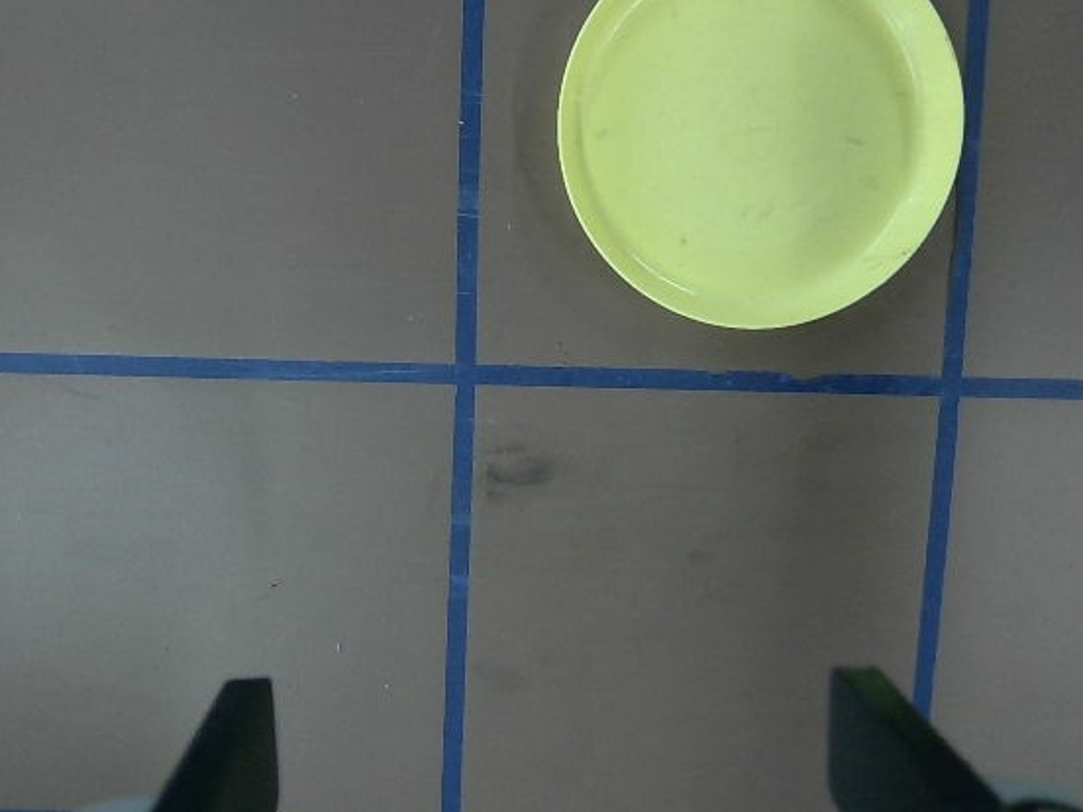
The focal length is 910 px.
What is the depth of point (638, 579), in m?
0.45
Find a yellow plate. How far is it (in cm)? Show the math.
Pixel: (760, 118)
Edges: (558, 122), (964, 122)
Span in pixels = 964 - 558 = 406 px
Actual span ≈ 18.4 cm
Distance = focal length * actual span / span in pixels = 910 * 18.4 / 406 = 41.2 cm
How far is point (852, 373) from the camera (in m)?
0.44
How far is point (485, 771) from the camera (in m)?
0.47
